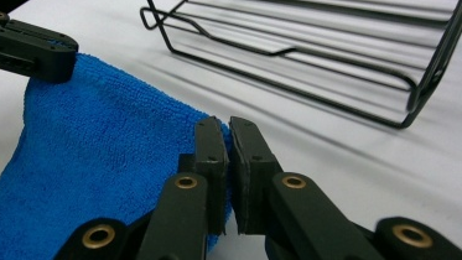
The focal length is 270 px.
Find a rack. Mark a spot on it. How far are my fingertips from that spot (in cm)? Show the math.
Where the fingertips would meet: pixel (220, 136), depth ≈ 11.2 cm
Rack: pixel (338, 37), depth ≈ 22.0 cm
Forward = object depth − fingertip depth = 22.0 − 11.2 = 10.8 cm
Right of the fingertips ≈ 10.6 cm
Down from the fingertips ≈ -7.5 cm
Total distance = √(forward² + right² + down²) = √(10.8² + 10.6² + (-7.5)²) = 16.9 cm
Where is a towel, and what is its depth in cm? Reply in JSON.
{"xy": [107, 135], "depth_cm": 16.0}
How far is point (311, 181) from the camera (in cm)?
6.8
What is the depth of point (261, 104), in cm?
19.8
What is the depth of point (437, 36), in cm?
19.6
